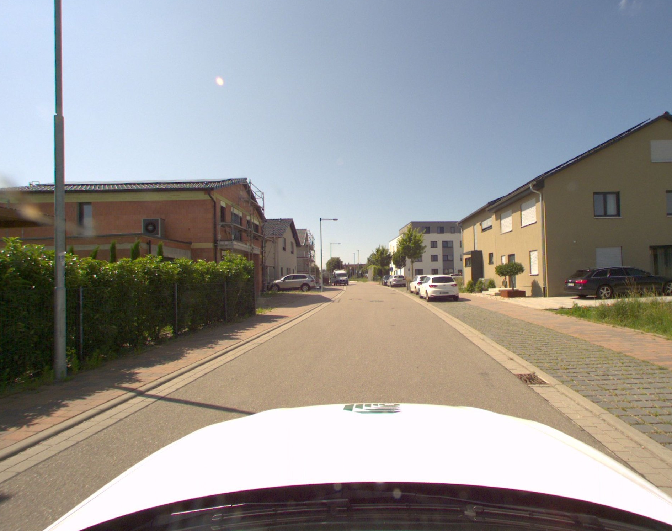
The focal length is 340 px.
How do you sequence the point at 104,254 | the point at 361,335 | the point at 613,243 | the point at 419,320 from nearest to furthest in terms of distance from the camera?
the point at 361,335 → the point at 419,320 → the point at 104,254 → the point at 613,243

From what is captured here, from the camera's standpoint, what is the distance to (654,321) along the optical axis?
763 centimetres

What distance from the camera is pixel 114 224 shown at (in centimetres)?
1925

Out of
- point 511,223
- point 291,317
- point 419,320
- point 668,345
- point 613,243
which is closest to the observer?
point 668,345

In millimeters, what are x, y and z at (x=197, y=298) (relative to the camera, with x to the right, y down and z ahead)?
(-3745, 895, 9848)

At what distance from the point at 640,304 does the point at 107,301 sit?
41.7 feet

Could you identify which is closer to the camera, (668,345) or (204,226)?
(668,345)

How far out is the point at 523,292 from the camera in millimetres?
17969

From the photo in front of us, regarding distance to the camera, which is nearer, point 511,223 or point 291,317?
point 291,317

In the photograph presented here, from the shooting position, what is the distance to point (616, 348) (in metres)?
6.00

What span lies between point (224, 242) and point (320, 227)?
499 inches

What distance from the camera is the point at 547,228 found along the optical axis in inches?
674

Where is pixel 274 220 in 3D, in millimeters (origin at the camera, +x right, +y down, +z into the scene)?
(-6512, -4841, 38534)

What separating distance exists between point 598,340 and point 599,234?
534 inches

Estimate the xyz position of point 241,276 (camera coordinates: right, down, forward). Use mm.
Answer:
(-3212, 406, 12347)

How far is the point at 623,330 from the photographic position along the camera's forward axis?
7629mm

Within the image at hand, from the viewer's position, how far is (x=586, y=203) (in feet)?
55.8

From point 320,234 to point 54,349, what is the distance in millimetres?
25449

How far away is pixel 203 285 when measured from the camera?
32.8 ft

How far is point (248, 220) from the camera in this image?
2182cm

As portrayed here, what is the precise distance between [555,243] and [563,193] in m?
2.63

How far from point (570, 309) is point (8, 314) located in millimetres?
13589

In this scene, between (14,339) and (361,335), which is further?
(361,335)
